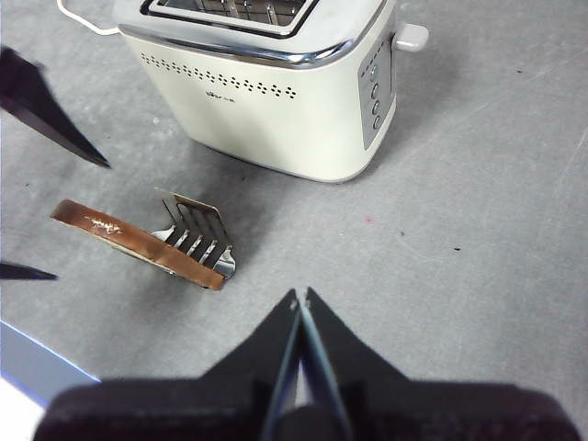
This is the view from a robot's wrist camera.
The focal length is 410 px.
In this photo, the way the toaster at column 282, row 84 must go, left or right, to reach the bread at column 121, row 234 is left.
For the toaster at column 282, row 84 versus the bread at column 121, row 234 in the camera frame, the vertical direction is up.
